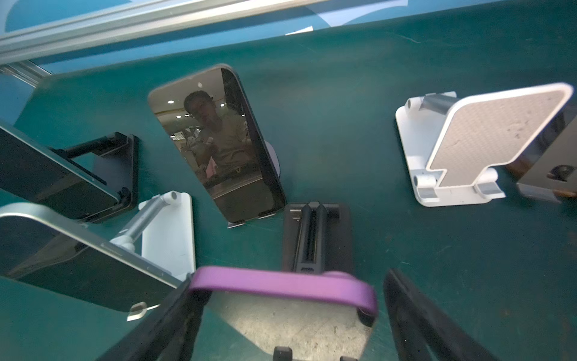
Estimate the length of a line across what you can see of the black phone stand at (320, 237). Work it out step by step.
Physical size ≈ 6.9 cm
Endpoints: (282, 237), (351, 237)
Apparent size = 351 - 282 = 69 px
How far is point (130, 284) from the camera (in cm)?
17.2
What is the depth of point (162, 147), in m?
0.30
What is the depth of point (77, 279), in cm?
15.2
